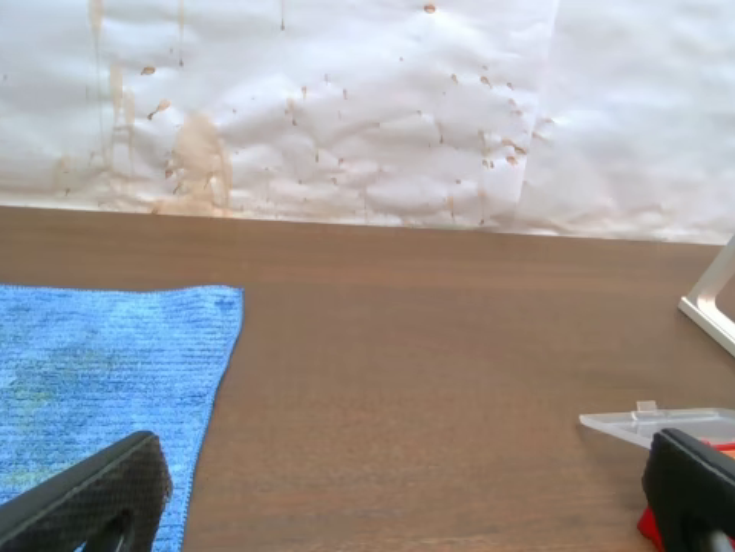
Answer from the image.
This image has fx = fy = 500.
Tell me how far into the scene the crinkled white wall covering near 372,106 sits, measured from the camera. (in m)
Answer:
roughly 0.566m
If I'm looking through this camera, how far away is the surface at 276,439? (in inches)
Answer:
roughly 12.5in
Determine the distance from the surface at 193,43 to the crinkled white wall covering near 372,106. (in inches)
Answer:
roughly 7.8in
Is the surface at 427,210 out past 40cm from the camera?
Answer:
yes
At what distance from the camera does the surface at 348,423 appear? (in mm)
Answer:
roughly 332mm
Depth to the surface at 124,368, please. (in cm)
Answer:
roughly 35.8cm
